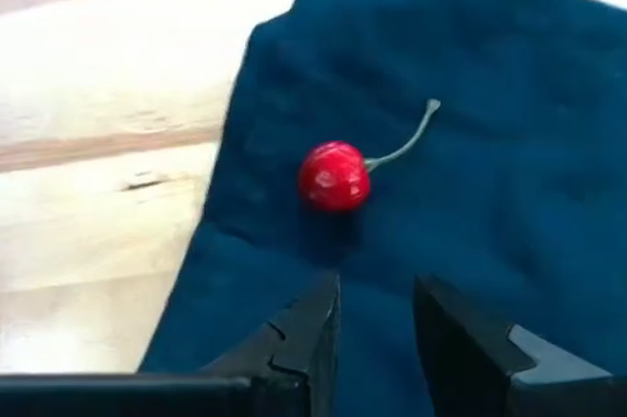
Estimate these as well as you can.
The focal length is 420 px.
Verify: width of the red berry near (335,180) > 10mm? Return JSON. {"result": true}
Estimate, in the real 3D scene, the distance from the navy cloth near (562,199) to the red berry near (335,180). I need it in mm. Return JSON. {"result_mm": 72}
